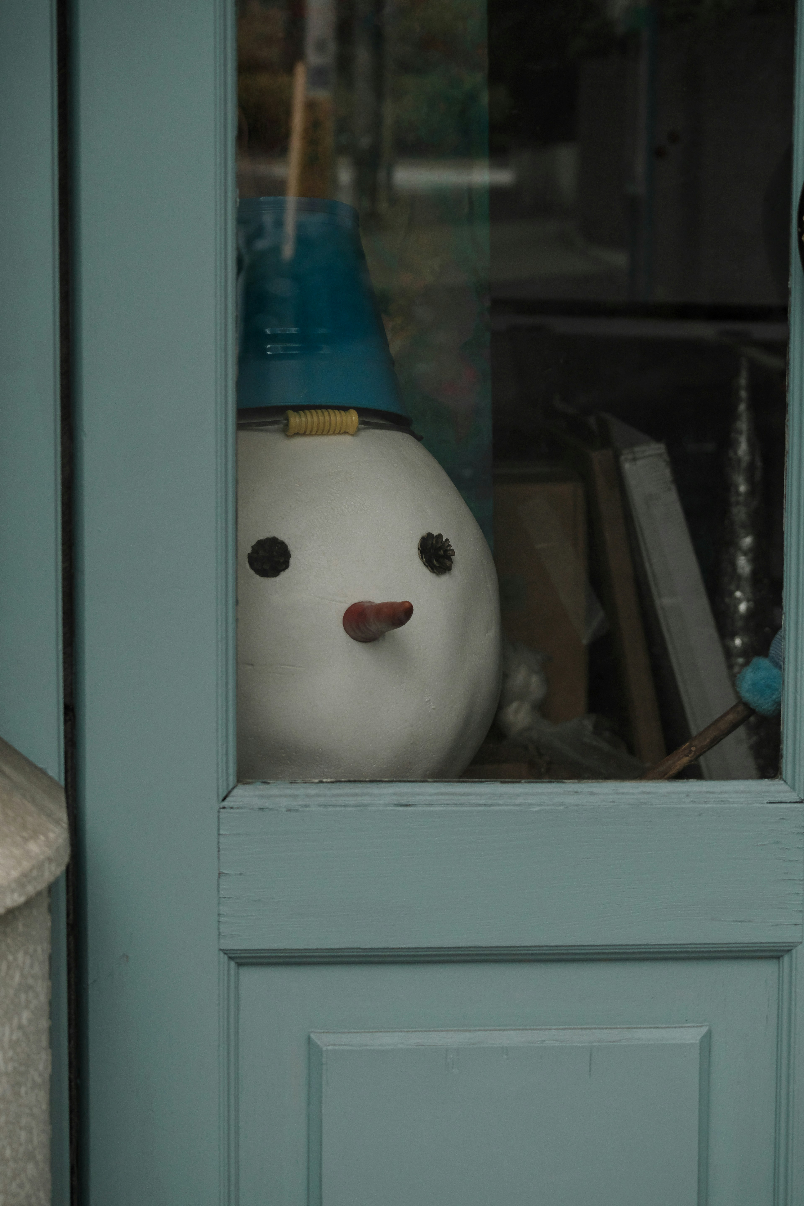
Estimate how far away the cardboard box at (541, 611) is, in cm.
411.3
